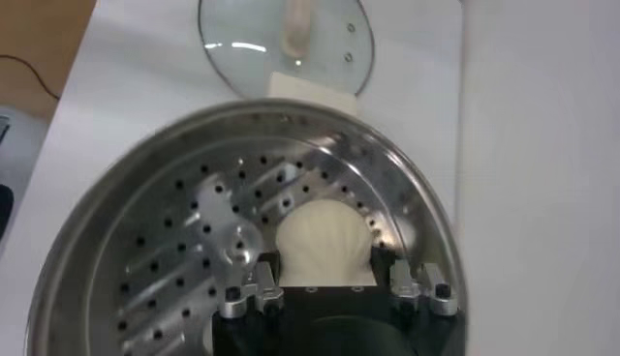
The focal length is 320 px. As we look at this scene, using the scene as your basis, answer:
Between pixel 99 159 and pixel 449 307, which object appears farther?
pixel 99 159

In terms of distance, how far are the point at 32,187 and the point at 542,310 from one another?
63.2 centimetres

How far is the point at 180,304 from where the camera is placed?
0.847ft

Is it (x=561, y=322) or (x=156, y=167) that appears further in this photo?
(x=561, y=322)

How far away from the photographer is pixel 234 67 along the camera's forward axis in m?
0.467

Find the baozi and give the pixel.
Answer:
[323,242]

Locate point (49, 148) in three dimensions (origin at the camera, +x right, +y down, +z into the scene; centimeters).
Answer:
(-31.4, -4.2, 37.7)

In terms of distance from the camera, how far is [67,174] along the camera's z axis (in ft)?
1.237

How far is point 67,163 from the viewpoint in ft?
1.244

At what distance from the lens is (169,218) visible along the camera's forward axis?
0.878ft

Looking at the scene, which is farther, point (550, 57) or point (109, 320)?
point (550, 57)

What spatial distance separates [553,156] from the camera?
1.398ft

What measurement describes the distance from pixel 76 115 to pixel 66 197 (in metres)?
0.103

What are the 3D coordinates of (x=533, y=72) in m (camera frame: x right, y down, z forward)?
(0.336, -0.170, 0.481)

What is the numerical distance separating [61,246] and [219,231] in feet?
0.380

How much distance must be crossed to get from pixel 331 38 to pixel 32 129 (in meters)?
0.807

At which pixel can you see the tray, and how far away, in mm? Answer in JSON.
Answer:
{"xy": [185, 261], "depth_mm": 265}

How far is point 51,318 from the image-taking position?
181 millimetres

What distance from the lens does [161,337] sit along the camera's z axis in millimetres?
249
